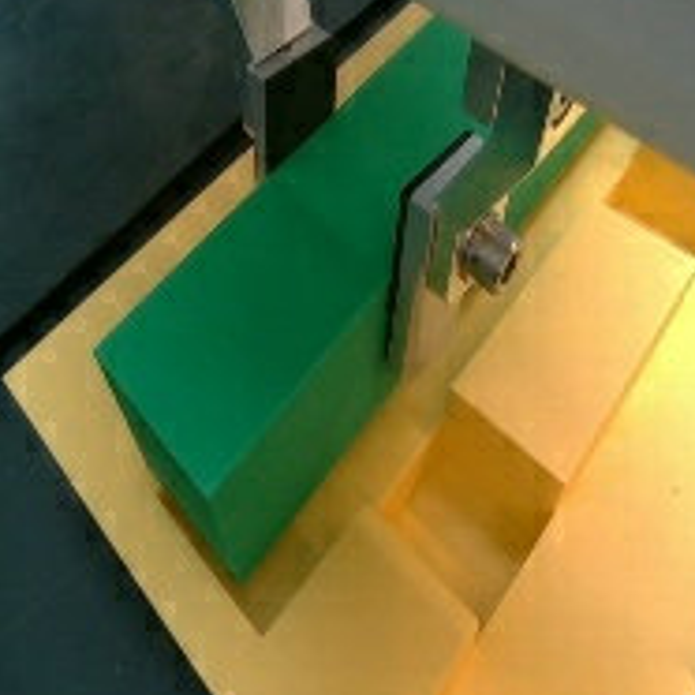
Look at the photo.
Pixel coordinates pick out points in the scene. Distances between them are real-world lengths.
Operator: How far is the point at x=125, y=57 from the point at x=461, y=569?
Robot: Approximately 22.2cm.
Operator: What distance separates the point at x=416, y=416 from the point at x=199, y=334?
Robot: 6.6cm
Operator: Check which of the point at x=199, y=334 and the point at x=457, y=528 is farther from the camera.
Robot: the point at x=457, y=528
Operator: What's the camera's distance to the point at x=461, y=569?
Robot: 15.5cm or so.
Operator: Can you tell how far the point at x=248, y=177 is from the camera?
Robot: It's roughly 19.7cm from the lens.
